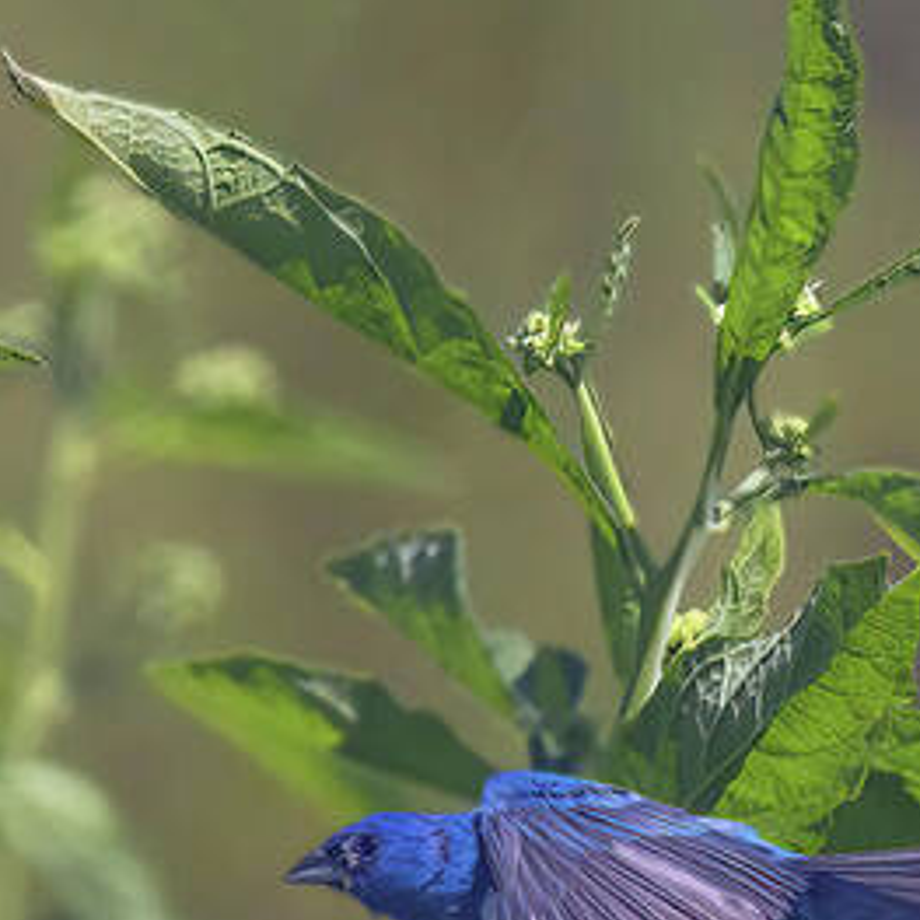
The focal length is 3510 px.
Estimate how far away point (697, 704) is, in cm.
58.4
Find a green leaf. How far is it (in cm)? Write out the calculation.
Location: (309, 246)
Opposite edges: (8, 64), (596, 498)
Span in the image = sqrt((596 - 8)^2 + (498 - 64)^2) = 731 px
True span ≈ 12.4 cm
Depth = focal length * true span / span in the image = 3510 * 12.4 / 731 = 59.5 cm
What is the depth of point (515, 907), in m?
0.580
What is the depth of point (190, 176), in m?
0.586
